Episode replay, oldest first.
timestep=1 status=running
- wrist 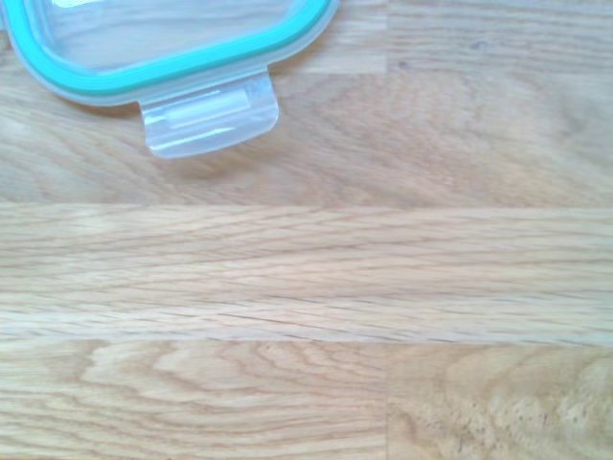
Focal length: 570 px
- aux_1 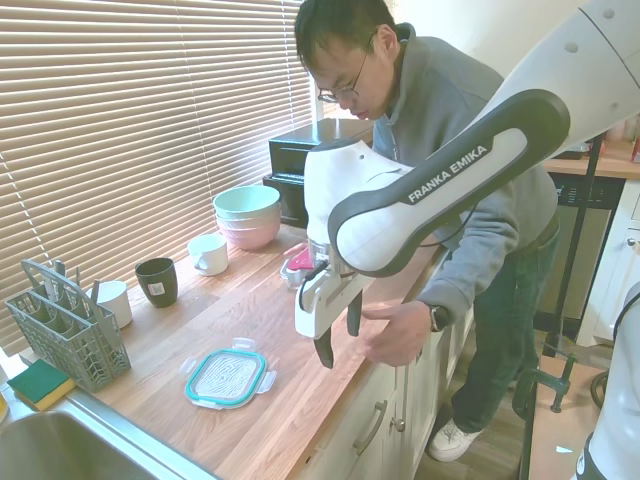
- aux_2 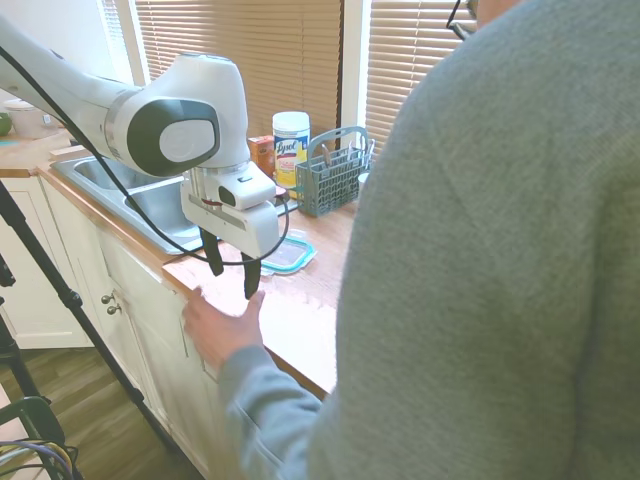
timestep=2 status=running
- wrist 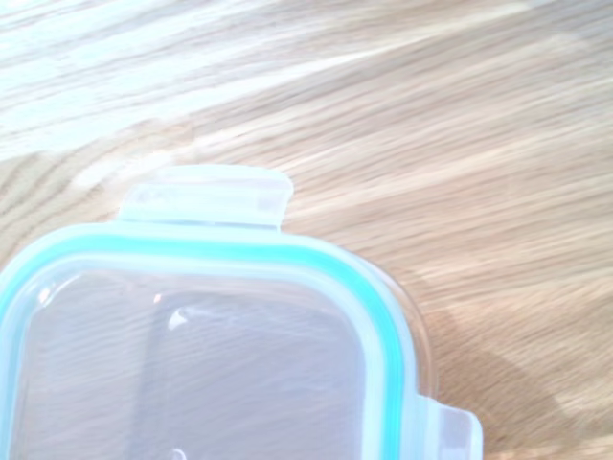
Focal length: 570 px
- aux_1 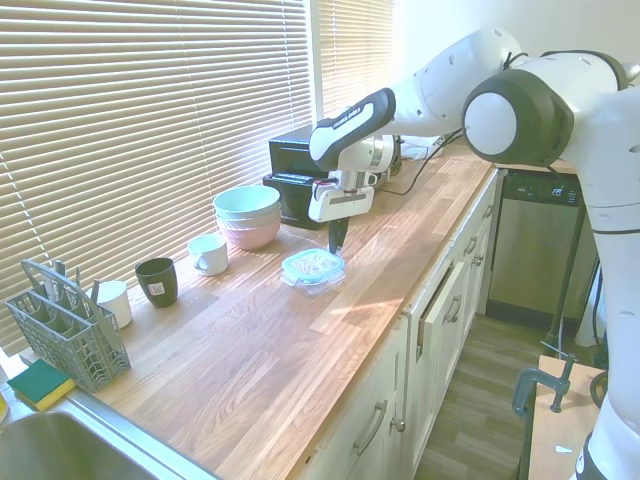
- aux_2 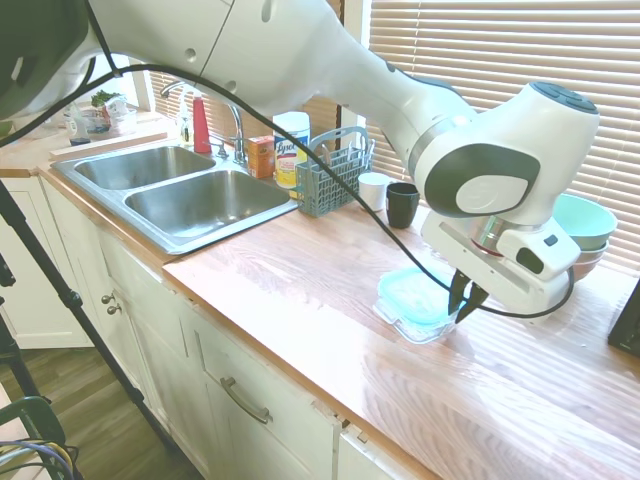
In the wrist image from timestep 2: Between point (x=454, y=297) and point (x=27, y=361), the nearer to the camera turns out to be point (x=454, y=297).
